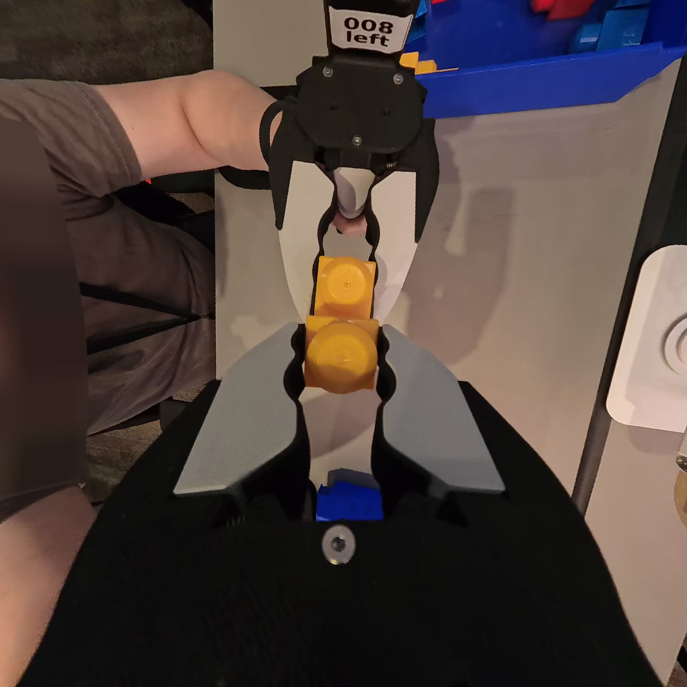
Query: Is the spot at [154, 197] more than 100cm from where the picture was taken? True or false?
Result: false
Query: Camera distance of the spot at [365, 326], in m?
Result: 0.118m
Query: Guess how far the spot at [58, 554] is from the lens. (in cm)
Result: 25.8cm
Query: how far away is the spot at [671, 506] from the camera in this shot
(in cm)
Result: 38.8cm
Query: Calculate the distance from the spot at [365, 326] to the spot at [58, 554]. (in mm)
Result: 357mm
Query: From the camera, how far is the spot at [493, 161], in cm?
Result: 36.6cm
